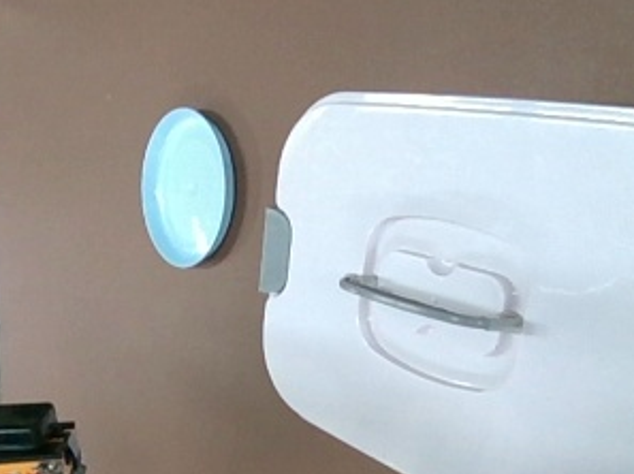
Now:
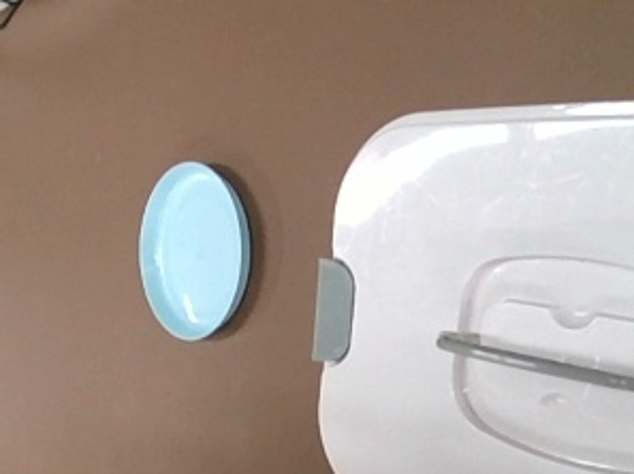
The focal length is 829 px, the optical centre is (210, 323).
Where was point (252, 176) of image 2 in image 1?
[238, 123]
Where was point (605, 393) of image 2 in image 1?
[459, 328]
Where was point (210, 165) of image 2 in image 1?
[202, 111]
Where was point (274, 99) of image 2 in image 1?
[255, 53]
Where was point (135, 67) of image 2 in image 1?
[139, 13]
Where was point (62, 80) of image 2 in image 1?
[76, 20]
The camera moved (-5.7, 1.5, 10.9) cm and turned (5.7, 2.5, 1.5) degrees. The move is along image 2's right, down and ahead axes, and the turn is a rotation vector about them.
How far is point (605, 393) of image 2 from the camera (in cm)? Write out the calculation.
Match in image 1: (459, 328)
Lens distortion: small
With the camera's turn undone = (459, 328) rotated by (-5.7, -2.5, -1.5) degrees = (422, 404)
Parallax in x = 422 − 605 = -183 px
Pixels from centre = 422 − 210 = 212 px
Depth = (focal length × move right − pixels from centre × move ahead) ÷ parallax = (829 × (-5.7) − 212 × 10.9) ÷ (-183) = (-4725.3 − 2310.8) ÷ (-183) = -7036.1 ÷ (-183) = 38.4 cm
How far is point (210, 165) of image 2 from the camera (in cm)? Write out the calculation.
Match in image 1: (202, 111)
Lens distortion: small
With the camera's turn undone = (202, 111) rotated by (-5.7, -2.5, -1.5) degrees = (162, 197)
Parallax in x = 162 − 210 = -48 px
Pixels from centre = 162 − 210 = -48 px
Depth = (focal length × move right − pixels from centre × move ahead) ÷ parallax = (829 × (-5.7) − (-48) × 10.9) ÷ (-48) = (-4725.3 − (-523.2)) ÷ (-48) = -4202.1 ÷ (-48) = 87.5 cm
